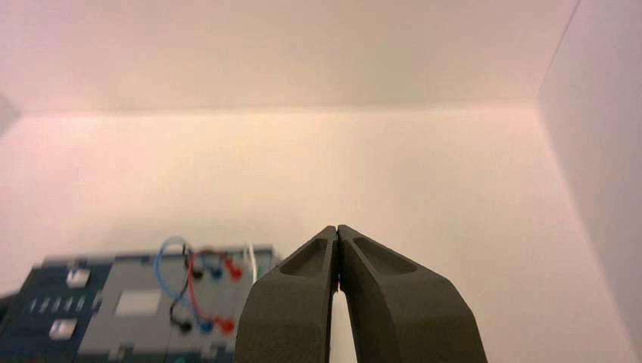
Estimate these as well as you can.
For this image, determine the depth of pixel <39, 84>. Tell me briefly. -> 0.662 metres or so.
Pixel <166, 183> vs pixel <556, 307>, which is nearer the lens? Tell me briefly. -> Pixel <556, 307> is closer to the camera.
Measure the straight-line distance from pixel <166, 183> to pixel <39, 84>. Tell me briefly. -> It's about 0.394 metres.
